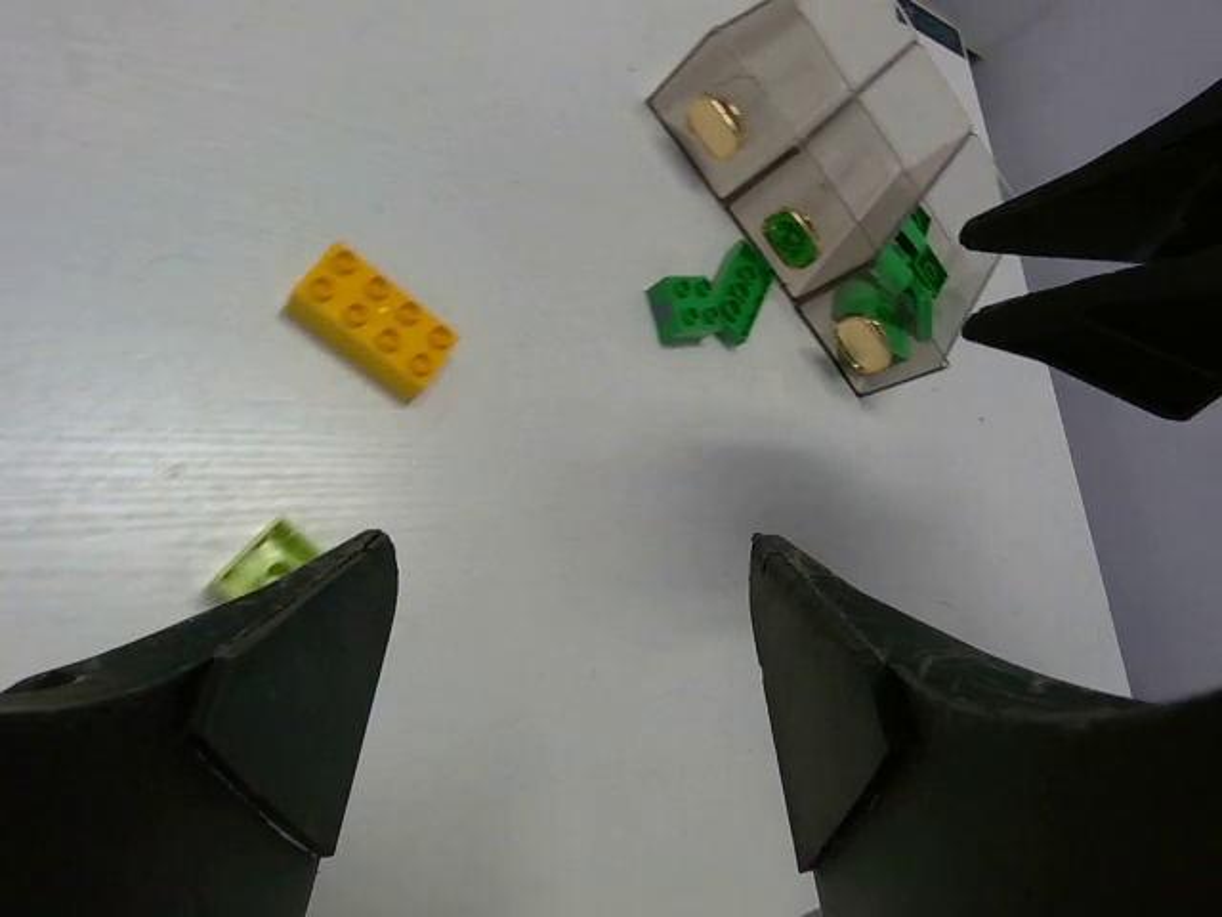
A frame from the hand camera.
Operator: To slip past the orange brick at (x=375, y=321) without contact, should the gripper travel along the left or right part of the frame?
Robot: right
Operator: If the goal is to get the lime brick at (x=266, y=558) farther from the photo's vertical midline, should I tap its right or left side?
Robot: right
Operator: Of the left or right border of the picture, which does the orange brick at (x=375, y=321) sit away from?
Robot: right
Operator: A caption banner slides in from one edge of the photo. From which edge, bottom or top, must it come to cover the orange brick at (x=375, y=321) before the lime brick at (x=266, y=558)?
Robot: top
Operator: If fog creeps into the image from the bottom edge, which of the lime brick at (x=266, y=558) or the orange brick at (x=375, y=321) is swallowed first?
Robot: the lime brick
